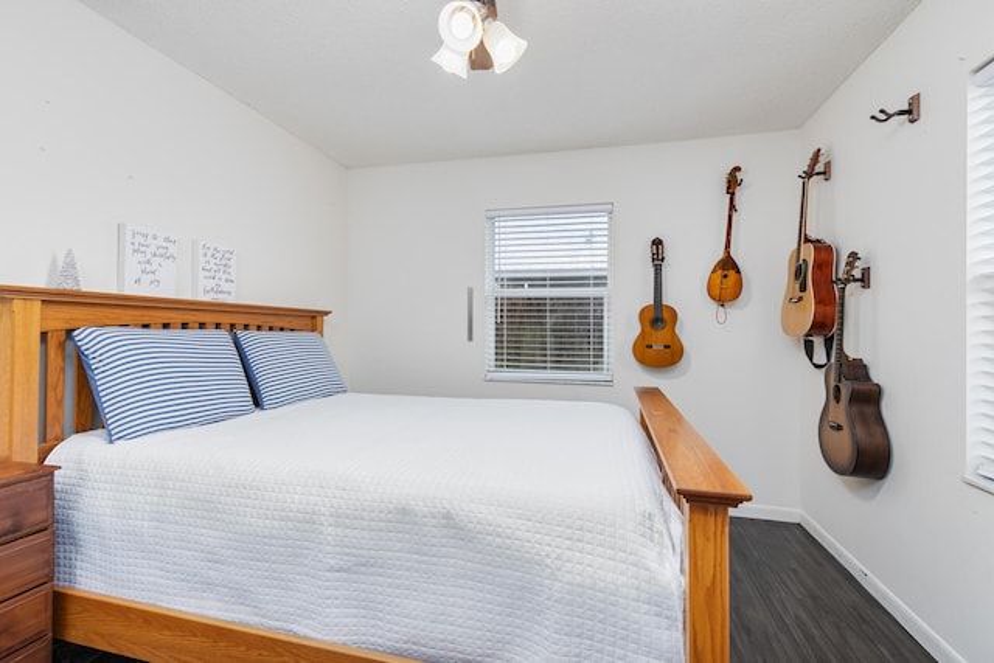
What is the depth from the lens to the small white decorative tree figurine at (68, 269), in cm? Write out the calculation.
Opposite edges: (69, 248), (69, 289)
True size across the line of sight ≈ 14.7 cm
Size in the image = 289 - 248 = 41 px
Focal length ≈ 440 px
Distance = focal length × true size / size in the image = 440 × 14.7 / 41 = 157.8 cm
